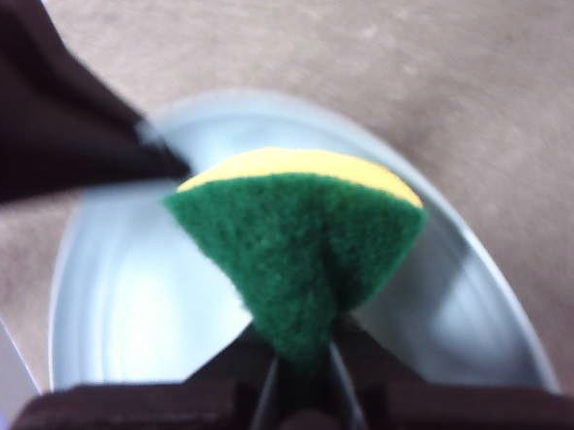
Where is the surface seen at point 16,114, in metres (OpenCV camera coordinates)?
(-0.087, -0.032, 0.144)

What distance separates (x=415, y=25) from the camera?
0.42 meters

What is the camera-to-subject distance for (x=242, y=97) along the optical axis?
17.48 inches

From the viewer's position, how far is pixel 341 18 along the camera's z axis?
0.45 meters

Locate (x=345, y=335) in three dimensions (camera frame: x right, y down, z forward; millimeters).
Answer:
(13, 28, 99)

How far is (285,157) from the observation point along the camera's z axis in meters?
0.11

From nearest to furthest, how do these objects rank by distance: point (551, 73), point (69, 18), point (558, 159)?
point (558, 159), point (551, 73), point (69, 18)

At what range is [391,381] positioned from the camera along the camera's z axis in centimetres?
8.0

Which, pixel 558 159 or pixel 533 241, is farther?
pixel 558 159

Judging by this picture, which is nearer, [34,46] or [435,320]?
[34,46]

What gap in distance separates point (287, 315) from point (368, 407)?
2.7cm

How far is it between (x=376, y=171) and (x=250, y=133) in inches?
4.89

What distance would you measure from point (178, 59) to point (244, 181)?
17.95 inches

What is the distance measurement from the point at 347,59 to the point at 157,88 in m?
0.21

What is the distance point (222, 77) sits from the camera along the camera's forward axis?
0.47 metres

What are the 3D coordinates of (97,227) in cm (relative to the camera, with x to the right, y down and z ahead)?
(-10.0, 0.6, 23.5)

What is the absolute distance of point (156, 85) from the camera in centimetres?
49.1

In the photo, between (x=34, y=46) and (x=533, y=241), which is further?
(x=533, y=241)

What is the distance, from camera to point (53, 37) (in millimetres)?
159

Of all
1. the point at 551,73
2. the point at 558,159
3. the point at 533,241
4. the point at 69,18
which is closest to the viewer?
the point at 533,241

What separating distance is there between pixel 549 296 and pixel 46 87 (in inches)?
11.97

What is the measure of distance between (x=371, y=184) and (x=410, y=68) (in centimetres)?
34.1

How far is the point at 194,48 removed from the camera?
501 millimetres
